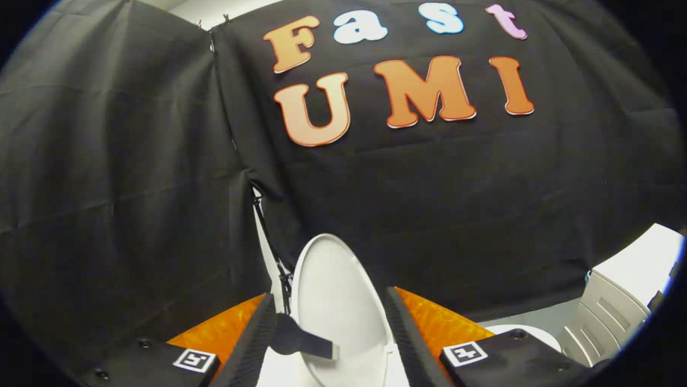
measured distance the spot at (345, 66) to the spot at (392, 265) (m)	1.133
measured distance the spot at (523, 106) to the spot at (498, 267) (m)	0.919
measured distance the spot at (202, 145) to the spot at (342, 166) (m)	0.652
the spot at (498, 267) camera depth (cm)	105.6
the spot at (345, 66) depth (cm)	99.1
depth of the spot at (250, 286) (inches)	44.3
